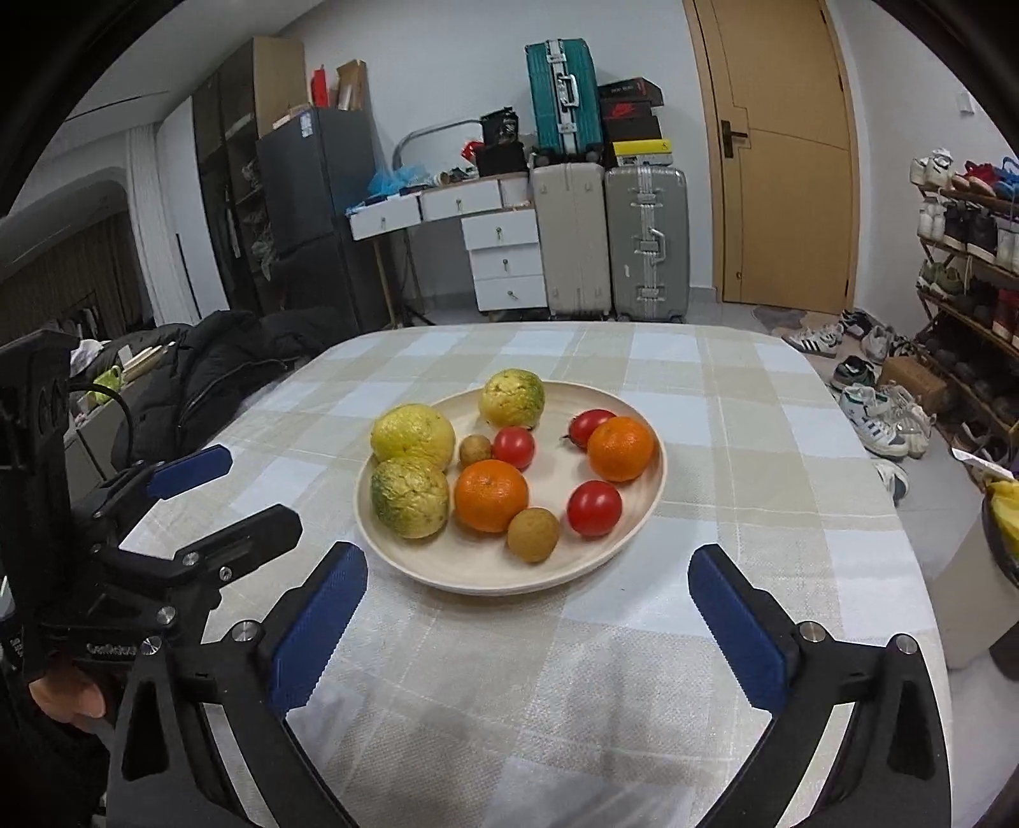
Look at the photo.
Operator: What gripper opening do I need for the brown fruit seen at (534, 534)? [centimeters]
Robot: 2.6 centimeters
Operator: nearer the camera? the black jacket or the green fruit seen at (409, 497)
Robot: the green fruit
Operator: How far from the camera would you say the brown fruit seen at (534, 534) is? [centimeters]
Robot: 19.2 centimeters
